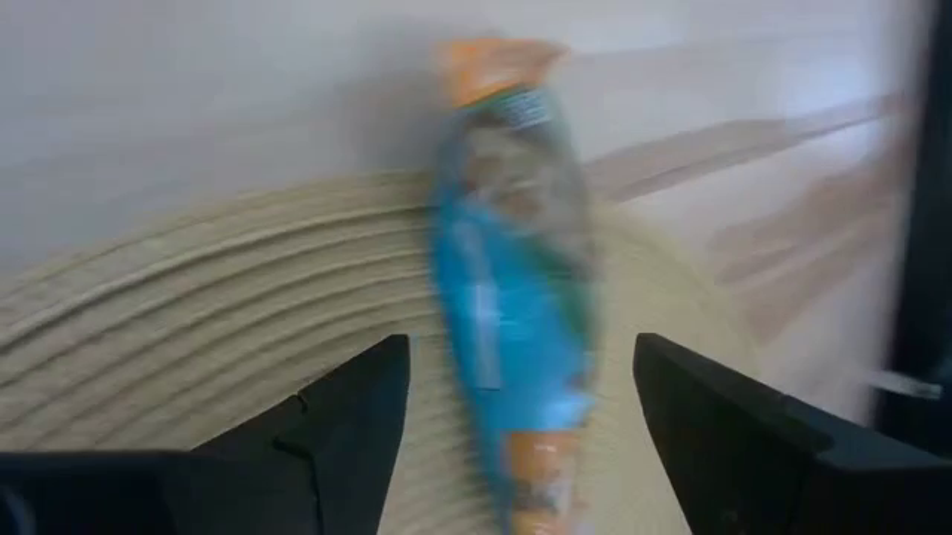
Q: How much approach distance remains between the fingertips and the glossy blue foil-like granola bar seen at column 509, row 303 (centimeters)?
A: 0.8 cm
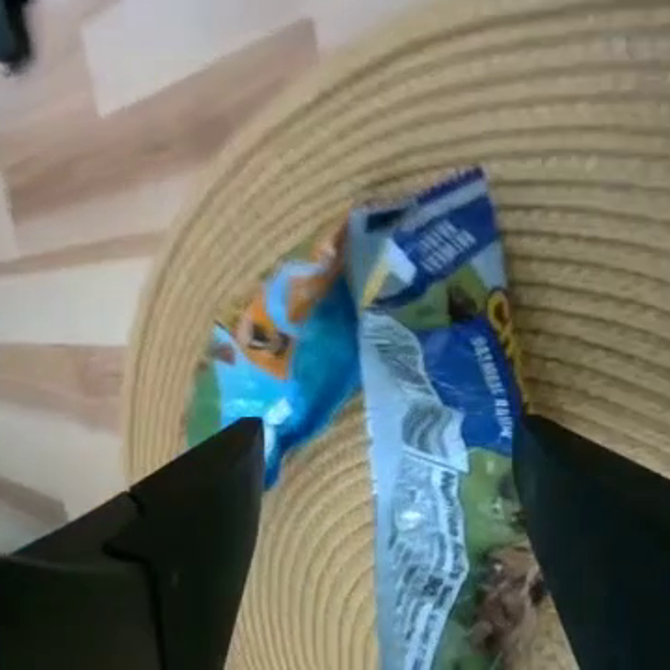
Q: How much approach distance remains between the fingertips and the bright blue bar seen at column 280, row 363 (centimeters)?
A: 4.6 cm
